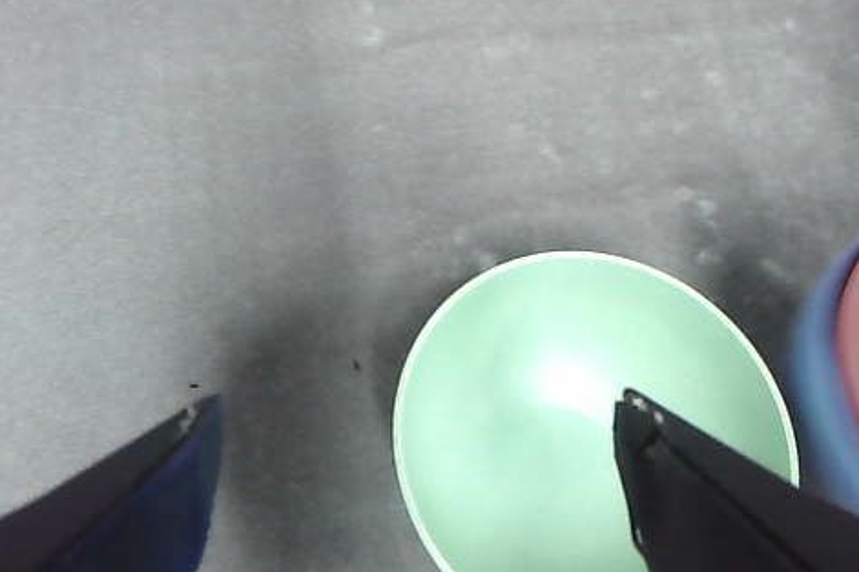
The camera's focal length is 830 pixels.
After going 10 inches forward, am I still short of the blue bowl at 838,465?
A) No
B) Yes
A
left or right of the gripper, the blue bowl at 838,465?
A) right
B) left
A
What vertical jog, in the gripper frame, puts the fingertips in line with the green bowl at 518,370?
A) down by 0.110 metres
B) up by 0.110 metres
A
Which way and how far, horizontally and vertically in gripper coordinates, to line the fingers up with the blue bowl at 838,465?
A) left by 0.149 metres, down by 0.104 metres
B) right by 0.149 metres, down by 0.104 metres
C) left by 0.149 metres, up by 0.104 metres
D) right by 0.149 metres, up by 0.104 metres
B
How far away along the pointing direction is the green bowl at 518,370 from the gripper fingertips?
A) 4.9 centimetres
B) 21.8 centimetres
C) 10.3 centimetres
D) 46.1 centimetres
B
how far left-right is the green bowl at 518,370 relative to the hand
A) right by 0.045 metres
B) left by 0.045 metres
A
